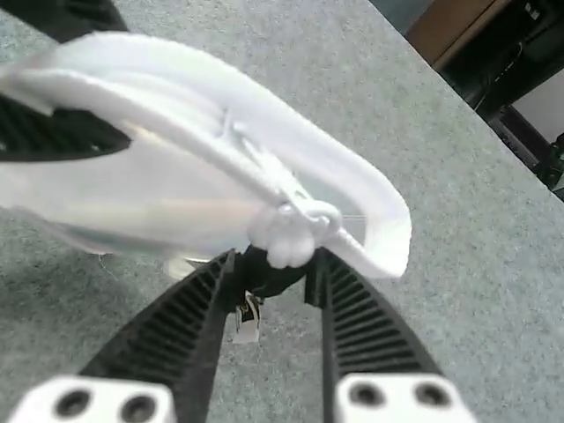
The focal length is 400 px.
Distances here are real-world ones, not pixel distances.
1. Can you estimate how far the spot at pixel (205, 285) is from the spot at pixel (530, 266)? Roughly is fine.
43 centimetres
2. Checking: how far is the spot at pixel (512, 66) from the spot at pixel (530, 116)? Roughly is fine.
23 centimetres
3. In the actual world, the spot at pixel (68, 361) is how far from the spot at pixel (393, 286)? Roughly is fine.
26 centimetres
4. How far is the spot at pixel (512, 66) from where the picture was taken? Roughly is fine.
149 centimetres
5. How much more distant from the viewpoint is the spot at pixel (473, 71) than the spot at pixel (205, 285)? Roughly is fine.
146 centimetres
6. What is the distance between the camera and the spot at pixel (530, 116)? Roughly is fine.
158 centimetres
